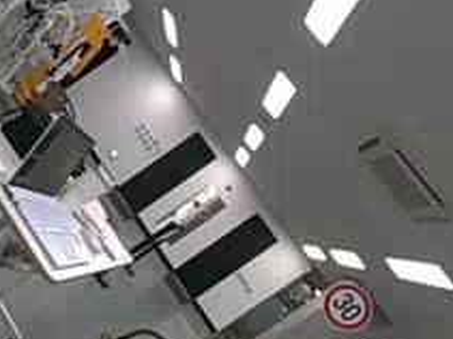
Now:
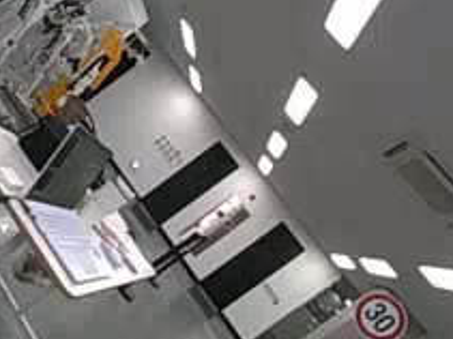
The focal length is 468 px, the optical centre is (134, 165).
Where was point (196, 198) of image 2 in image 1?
[173, 188]
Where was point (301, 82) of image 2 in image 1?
[280, 76]
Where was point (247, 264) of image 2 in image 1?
[222, 254]
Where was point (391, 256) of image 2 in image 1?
[360, 248]
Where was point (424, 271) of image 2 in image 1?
[390, 263]
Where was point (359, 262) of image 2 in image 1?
[329, 254]
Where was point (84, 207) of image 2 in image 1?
[65, 194]
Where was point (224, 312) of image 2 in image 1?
[197, 299]
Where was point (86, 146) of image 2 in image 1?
[69, 134]
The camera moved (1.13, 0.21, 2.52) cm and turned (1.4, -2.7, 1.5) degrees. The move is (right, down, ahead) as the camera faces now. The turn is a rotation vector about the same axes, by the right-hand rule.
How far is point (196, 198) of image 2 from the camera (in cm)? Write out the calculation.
Match in image 1: (173, 188)
Lens distortion: small
Corrected for the turn = (173, 188) rotated by (-1.4, 2.7, -1.5) degrees = (196, 198)
Shift in x = 196 − 196 = 0 px, too small to triangulate
Depth ≈ 868.6 cm
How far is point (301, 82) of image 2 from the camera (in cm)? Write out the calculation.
Match in image 1: (280, 76)
Lens distortion: small
Corrected for the turn = (280, 76) rotated by (-1.4, 2.7, -1.5) degrees = (302, 82)
Shift in x = 302 − 301 = 1 px, too small to triangulate
Depth ≈ 474.5 cm
